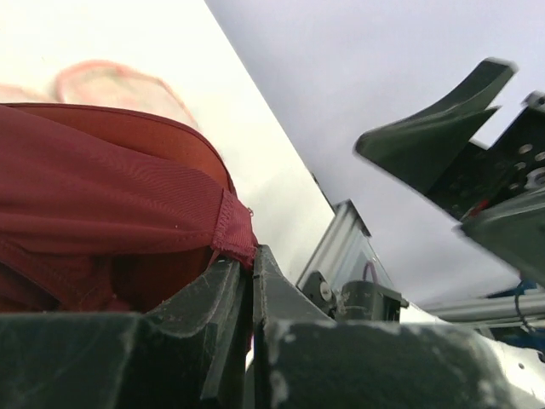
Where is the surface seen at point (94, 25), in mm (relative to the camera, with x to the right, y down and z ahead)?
(-208, -209, 425)

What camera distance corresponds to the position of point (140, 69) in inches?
18.06

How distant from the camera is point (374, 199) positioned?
0.730m

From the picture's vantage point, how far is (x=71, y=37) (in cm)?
39.9

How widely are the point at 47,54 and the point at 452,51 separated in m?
0.527

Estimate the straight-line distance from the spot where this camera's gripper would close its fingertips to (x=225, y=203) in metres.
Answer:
0.029

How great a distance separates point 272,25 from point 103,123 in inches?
21.90

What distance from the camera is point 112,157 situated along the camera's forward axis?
134mm

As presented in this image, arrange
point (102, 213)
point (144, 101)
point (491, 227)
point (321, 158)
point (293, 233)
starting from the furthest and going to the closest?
point (321, 158), point (293, 233), point (144, 101), point (491, 227), point (102, 213)

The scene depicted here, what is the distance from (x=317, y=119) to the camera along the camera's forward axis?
685 mm

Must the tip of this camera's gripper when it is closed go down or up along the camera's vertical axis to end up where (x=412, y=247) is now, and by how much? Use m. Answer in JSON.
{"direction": "down", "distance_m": 0.068}

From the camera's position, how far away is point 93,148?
0.136 m

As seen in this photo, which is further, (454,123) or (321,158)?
(321,158)

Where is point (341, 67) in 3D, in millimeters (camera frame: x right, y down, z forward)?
(115, -228, 618)

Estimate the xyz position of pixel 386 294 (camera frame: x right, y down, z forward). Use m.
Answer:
(0.141, 0.112, 0.460)

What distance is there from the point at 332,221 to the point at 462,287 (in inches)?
12.21

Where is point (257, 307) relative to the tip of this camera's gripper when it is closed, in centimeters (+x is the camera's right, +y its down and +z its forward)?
(0.6, 0.5, -6.4)

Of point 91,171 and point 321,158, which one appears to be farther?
point 321,158

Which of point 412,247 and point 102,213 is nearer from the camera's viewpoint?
point 102,213

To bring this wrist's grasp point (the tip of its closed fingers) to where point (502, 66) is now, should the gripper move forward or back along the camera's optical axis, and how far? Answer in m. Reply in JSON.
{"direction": "forward", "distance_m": 0.093}

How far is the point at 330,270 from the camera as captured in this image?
645mm

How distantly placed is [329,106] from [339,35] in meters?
0.120

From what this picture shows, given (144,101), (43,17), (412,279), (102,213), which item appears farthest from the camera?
(412,279)

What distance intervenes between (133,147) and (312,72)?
0.552 meters

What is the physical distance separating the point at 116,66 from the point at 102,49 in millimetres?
22

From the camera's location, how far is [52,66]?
373mm

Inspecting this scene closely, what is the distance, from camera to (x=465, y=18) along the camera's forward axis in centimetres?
51.5
